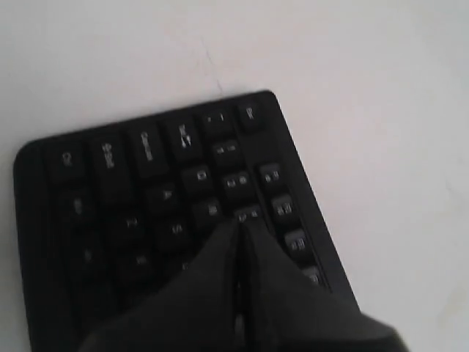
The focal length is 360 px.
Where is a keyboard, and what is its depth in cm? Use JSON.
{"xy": [121, 201], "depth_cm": 16.9}
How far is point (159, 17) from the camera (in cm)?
22.7
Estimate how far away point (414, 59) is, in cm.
25.5
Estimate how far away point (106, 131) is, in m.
0.181
